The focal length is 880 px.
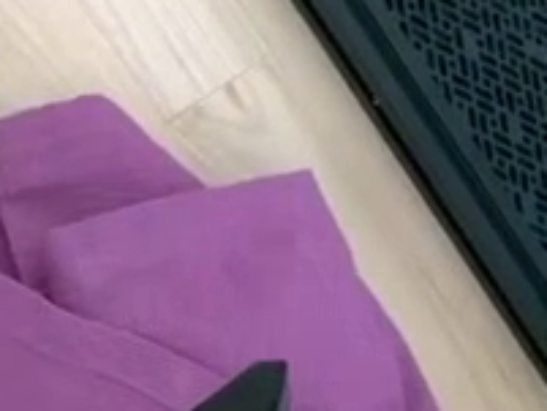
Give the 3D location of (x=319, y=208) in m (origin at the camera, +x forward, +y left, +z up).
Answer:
(0.283, -0.015, -0.001)

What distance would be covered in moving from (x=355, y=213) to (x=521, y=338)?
7.9cm

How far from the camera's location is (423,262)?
1.029 ft

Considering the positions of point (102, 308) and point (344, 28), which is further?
point (344, 28)

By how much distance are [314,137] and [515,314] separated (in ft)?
0.321

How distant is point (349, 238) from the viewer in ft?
1.010

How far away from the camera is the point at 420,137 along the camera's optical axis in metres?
0.308

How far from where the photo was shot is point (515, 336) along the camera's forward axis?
1.047ft

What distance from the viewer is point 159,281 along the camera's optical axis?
254 millimetres

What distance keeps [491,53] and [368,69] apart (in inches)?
14.88

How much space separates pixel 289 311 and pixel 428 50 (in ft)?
1.360

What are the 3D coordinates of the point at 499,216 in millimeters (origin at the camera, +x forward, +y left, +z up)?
(309, -81, -4)

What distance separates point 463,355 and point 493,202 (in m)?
0.056

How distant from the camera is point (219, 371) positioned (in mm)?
253

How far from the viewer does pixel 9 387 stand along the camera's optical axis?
0.799ft

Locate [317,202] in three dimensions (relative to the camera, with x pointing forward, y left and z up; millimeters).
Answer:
(284, -15, 1)

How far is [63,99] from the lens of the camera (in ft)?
0.948

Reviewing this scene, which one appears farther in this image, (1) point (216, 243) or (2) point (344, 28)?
(2) point (344, 28)

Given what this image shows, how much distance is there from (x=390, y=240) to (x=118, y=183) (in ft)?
0.325

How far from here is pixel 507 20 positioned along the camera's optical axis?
0.665 m
